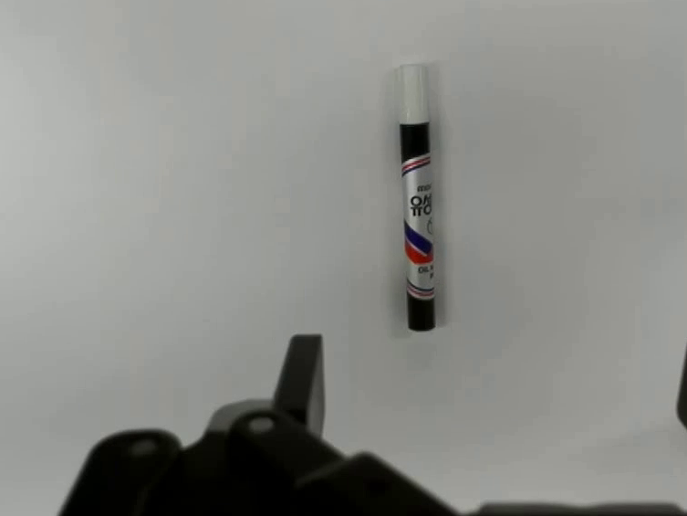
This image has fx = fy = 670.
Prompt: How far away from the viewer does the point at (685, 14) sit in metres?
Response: From the lens, the point at (685, 14) is about 0.325 meters away.

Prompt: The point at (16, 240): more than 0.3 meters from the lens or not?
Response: Yes.

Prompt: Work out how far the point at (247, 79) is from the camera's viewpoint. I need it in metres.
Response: Relative to the camera, the point at (247, 79) sits at a depth of 0.355 meters.

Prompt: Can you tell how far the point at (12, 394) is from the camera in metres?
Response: The point at (12, 394) is at a depth of 0.429 meters.

